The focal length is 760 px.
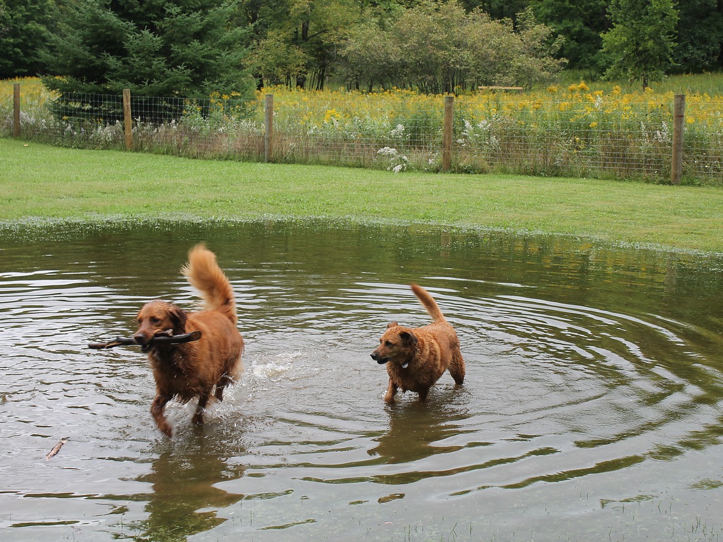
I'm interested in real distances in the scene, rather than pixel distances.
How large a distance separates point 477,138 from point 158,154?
33.5 feet

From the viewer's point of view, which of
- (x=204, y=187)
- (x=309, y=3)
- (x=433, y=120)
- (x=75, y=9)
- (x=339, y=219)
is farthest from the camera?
(x=309, y=3)

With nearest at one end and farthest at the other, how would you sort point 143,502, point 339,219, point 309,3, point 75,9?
point 143,502 → point 339,219 → point 75,9 → point 309,3

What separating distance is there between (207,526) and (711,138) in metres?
17.6

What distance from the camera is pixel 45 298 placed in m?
8.33

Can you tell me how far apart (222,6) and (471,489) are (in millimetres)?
26496

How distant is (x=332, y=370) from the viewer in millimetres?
6368

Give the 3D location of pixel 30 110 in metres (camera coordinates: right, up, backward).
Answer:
(-12.60, 6.11, -29.00)

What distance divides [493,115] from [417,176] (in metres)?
3.00

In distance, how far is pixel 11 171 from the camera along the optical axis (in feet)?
62.4

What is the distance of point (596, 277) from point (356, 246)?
3.69 m

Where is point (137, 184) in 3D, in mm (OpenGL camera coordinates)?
(-5178, 2001, -17598)

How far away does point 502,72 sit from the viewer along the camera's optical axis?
39.2 m

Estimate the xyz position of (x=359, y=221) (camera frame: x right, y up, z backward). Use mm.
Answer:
(-35, 923, -14125)

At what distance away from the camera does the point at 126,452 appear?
4709mm

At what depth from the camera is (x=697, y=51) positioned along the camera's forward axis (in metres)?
50.0

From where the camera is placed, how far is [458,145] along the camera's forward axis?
21490mm

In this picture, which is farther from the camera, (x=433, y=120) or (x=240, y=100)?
(x=240, y=100)

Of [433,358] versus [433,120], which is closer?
[433,358]

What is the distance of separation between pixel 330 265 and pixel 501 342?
3.57 meters

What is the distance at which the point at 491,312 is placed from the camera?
8096 millimetres

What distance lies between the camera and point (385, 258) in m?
10.8
